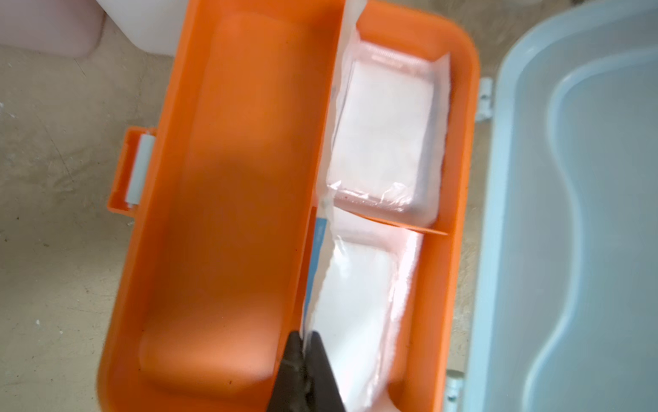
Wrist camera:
is the camera less than 6 cm away from the point located at 604,288
Return a boolean.

false

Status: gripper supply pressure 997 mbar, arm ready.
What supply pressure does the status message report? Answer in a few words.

997 mbar

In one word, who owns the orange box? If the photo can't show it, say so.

Unknown

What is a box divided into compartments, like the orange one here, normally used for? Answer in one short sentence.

It is used for storing and organizing small items.

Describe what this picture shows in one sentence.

An open orange box with a light blue lid sits on a grey surface, with white items in clear plastic packaging in its right-hand compartments and a dark gripper at the bottom edge.

